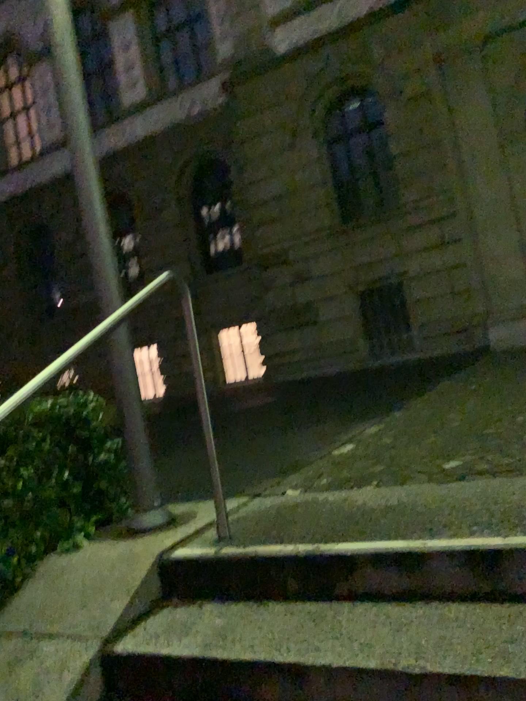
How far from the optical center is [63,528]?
243 cm

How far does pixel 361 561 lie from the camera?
174 centimetres

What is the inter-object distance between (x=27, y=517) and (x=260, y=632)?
1175 millimetres

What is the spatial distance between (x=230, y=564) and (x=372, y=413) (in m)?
2.75

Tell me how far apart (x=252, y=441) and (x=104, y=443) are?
5.19 feet

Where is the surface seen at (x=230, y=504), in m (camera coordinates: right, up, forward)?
(-0.13, -0.66, 2.38)

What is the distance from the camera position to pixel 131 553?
6.84 feet

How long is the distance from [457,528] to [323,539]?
41cm

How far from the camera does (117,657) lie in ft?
5.68

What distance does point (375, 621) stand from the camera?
1.54 metres

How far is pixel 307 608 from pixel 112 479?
1355mm

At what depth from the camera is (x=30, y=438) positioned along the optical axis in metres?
2.47

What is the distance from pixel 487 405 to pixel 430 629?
2371 mm

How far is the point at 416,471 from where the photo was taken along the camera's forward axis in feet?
8.06

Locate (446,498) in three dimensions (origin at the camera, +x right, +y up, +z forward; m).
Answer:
(0.63, -0.53, 1.99)

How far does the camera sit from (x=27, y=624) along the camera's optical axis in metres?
1.94

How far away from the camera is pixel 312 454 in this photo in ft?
10.8

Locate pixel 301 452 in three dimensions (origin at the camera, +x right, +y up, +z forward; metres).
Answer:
(0.23, -0.64, 3.45)
